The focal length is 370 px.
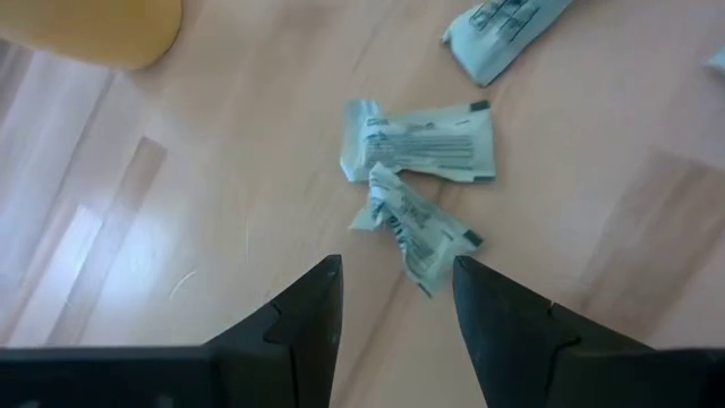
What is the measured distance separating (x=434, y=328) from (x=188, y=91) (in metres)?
0.169

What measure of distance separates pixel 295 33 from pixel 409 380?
0.160m

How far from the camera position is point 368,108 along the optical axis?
146 millimetres

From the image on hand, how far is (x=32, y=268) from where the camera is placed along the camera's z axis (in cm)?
21.5

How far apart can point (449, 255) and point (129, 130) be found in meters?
0.187

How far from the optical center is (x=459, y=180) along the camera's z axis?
0.135 m

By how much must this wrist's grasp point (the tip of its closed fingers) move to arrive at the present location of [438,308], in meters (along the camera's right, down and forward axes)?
(0.017, 0.018, 0.025)

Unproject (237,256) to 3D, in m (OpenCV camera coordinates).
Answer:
(-0.059, 0.022, 0.167)

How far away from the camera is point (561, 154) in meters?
0.128

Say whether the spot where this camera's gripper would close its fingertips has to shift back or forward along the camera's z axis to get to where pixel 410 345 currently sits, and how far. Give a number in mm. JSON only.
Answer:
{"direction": "forward", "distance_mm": 27}

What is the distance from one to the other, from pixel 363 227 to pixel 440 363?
5.7cm

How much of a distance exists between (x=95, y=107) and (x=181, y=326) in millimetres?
145

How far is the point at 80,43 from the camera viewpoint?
168 millimetres

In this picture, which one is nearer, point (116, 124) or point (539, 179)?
point (539, 179)

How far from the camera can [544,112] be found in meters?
0.132

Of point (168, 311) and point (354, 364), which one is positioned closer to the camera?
point (354, 364)

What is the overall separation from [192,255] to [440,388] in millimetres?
126

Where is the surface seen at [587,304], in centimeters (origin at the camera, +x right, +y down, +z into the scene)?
(7.3, 3.2, 11.9)

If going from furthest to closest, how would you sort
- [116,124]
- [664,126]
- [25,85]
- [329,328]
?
[25,85] → [116,124] → [664,126] → [329,328]

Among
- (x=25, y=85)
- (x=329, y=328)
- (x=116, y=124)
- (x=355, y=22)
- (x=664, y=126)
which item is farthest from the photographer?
(x=25, y=85)

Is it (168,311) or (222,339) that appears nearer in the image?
(222,339)

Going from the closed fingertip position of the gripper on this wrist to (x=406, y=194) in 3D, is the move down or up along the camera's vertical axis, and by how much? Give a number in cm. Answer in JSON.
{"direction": "up", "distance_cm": 2.4}

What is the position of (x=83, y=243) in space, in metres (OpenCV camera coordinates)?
(-0.158, 0.020, 0.203)

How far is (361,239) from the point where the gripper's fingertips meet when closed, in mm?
41

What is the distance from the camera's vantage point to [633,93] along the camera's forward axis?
123 millimetres

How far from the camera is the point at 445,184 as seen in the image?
140 mm

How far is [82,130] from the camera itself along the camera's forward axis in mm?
217
